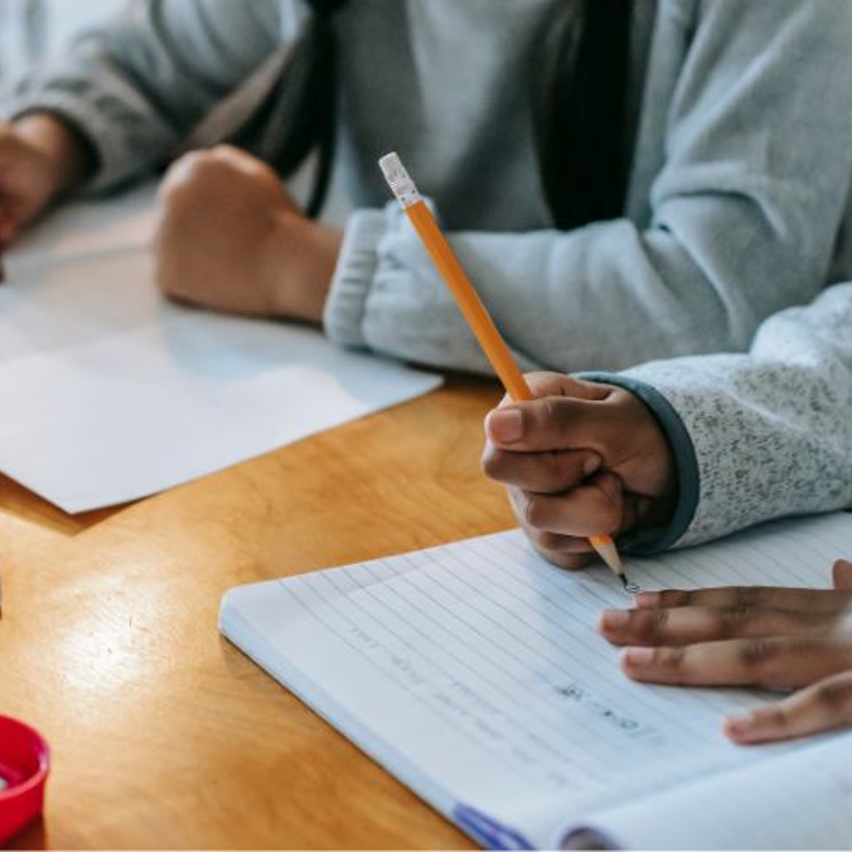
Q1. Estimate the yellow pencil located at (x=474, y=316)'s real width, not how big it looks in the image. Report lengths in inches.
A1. 0.3 in

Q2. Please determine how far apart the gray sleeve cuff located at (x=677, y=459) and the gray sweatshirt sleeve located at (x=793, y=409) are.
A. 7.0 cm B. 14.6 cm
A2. A.

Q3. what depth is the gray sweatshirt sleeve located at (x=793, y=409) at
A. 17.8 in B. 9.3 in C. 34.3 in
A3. C.

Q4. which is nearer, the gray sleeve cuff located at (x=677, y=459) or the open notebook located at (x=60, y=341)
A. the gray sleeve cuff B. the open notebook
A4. A.

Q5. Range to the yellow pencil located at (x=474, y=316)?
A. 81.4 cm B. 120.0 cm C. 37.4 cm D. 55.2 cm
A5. A.

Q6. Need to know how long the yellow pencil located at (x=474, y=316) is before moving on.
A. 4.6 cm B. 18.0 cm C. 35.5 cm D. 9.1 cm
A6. B.

